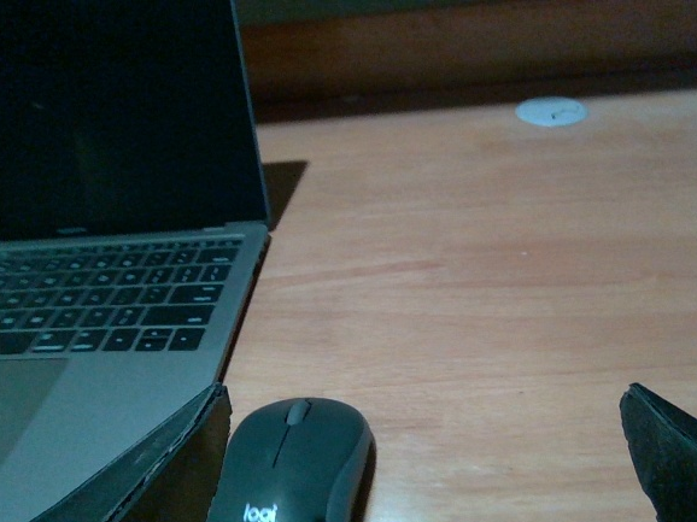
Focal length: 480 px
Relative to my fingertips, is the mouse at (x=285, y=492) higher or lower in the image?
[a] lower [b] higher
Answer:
[a] lower
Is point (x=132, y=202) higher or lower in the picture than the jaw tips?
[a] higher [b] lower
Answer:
[a] higher
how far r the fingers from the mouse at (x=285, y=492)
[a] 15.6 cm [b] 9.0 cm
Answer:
[b] 9.0 cm
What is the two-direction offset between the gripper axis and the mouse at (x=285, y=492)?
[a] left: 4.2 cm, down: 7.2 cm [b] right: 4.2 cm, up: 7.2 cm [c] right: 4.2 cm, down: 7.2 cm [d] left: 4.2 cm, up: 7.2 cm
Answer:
[a] left: 4.2 cm, down: 7.2 cm
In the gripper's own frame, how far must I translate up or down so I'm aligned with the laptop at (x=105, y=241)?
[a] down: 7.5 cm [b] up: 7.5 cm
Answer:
[a] down: 7.5 cm
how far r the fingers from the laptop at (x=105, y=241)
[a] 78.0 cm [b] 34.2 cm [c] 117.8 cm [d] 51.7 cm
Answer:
[b] 34.2 cm
